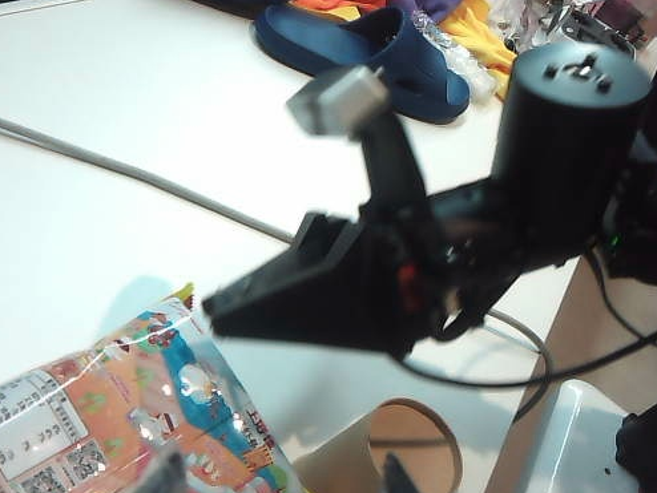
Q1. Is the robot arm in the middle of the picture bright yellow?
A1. No, the robot arm is mostly black.

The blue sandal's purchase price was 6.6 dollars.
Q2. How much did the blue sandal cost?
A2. 6.6 dollars

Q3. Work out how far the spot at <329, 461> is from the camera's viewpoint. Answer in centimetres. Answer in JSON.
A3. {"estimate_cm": 31.3}

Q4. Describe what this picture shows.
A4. A black robot arm with a gripper reaches over a white table that holds a colourful plastic package, a tan cylindrical container, a grey cable and a dark blue slide sandal, with other clutter in the background.

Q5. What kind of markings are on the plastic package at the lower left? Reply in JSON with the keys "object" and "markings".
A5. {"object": "plastic package", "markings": "colourful cartoon-style printing with a white printed panel"}

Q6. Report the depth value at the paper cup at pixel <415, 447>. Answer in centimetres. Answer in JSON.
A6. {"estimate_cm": 29.9}

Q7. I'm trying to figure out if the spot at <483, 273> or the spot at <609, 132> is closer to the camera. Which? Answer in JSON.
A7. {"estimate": "spot at <609, 132>"}

